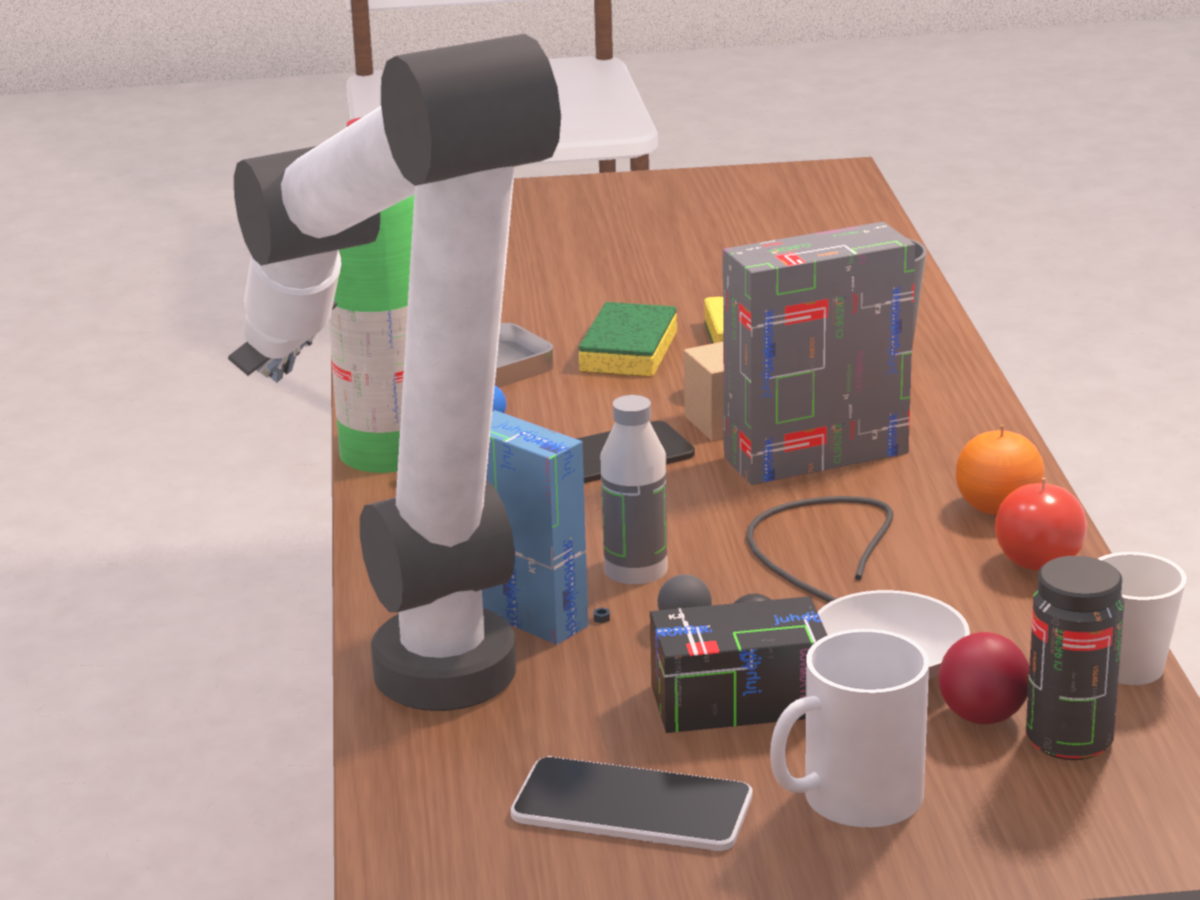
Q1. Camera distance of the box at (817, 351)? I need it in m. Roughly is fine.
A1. 2.1 m.

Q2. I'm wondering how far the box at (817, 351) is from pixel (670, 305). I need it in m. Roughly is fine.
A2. 0.4 m.

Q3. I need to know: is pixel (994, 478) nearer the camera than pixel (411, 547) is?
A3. No.

